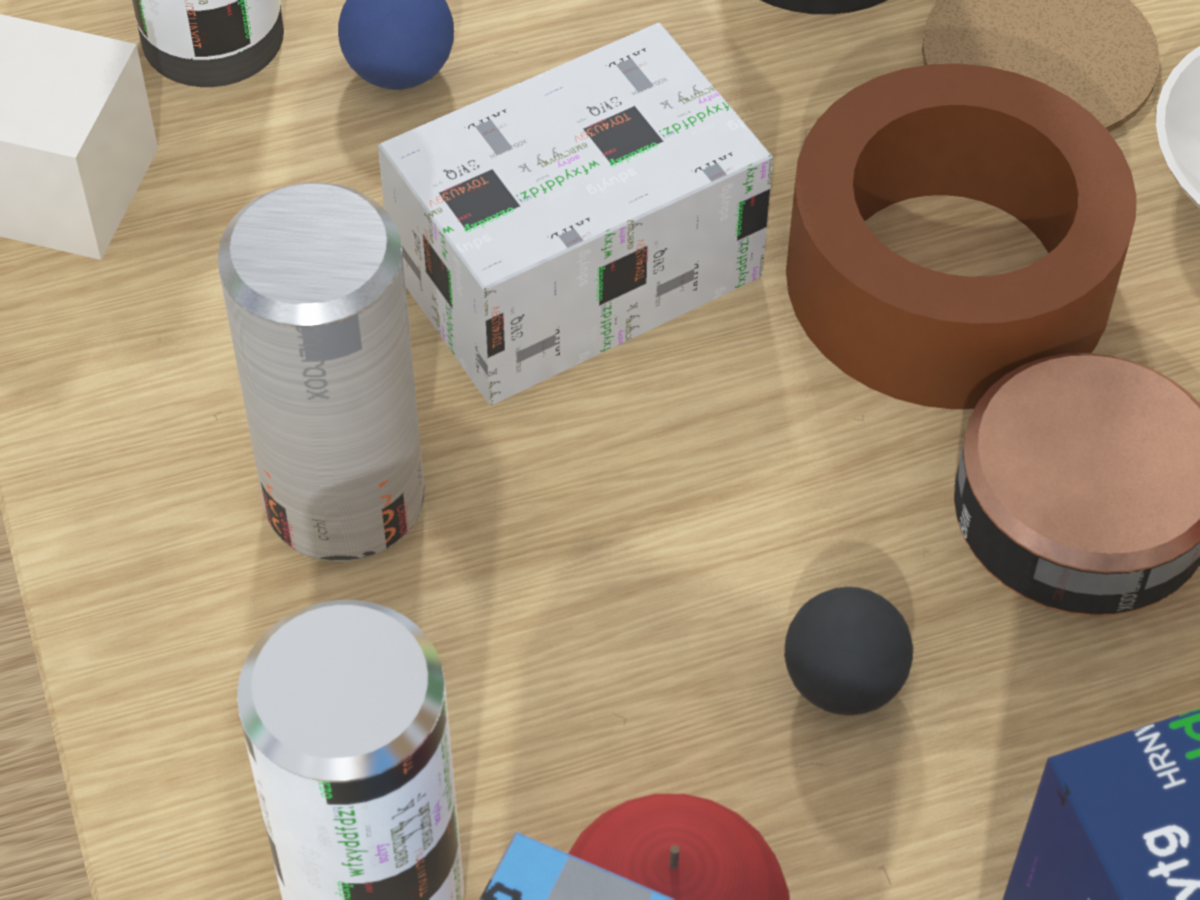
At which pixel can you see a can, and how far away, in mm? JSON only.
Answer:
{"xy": [353, 755], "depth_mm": 632}

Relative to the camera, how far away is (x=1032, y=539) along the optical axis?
0.79 metres

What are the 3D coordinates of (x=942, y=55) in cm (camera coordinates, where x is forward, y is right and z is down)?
(94.7, 12.8, -14.8)

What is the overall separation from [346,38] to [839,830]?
13.62 inches

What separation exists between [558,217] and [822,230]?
0.09 m

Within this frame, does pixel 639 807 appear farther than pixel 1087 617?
No

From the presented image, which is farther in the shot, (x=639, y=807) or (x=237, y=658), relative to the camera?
(x=237, y=658)

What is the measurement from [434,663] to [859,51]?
0.39m

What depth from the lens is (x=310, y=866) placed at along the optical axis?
0.68 m

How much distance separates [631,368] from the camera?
0.87 metres

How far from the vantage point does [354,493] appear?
78.8 centimetres

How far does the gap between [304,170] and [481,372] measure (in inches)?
4.84

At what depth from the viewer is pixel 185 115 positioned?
934 mm

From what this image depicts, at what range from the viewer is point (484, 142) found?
0.84 metres

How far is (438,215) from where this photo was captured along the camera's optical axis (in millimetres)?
823

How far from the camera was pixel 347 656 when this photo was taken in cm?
64.9

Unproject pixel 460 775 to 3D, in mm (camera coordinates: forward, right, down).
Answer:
(779, -43, 100)

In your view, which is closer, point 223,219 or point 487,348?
point 487,348
